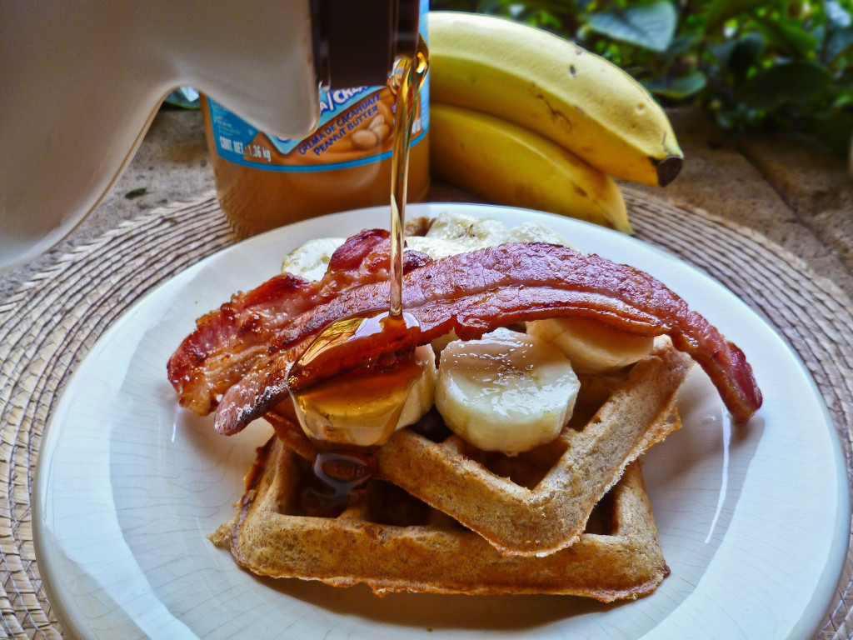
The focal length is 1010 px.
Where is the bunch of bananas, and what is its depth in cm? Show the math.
Pixel: (541, 120)
Edge pixels: (430, 64), (669, 182)
Size in pixels = sqrt((669 - 430)**2 + (182 - 64)**2) = 267 px
Physical size ~ 10.2 cm
Depth = focal length * physical size / size in pixels = 1010 * 10.2 / 267 = 38.6 cm
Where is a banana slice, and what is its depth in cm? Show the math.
Pixel: (505, 392)
Edge pixels: (436, 383), (575, 398)
Size in pixels = sqrt((575 - 436)**2 + (398 - 383)**2) = 140 px
Physical size ~ 3.4 cm
Depth = focal length * physical size / size in pixels = 1010 * 3.4 / 140 = 24.5 cm
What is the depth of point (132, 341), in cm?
29.2
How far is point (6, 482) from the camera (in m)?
0.286
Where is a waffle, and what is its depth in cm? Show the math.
Pixel: (431, 542)
Edge pixels: (223, 525), (664, 562)
Size in pixels = sqrt((664 - 223)**2 + (562 - 525)**2) = 443 px
Physical size ~ 10.5 cm
Depth = focal length * physical size / size in pixels = 1010 * 10.5 / 443 = 23.9 cm
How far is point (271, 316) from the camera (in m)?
0.277
